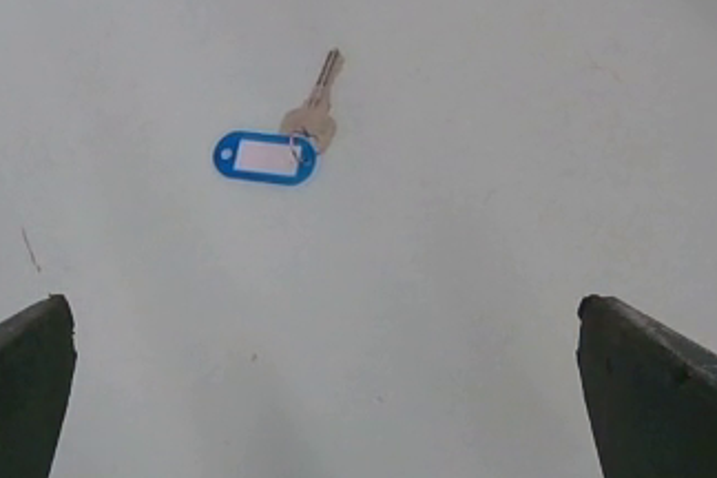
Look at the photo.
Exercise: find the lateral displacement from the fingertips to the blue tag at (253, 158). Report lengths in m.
0.033 meters left
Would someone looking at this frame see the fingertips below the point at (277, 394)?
no
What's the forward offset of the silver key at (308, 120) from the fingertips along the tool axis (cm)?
19.9 centimeters
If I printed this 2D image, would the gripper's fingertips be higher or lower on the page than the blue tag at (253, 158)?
lower
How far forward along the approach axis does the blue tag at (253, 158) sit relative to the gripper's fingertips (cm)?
18.5 centimeters
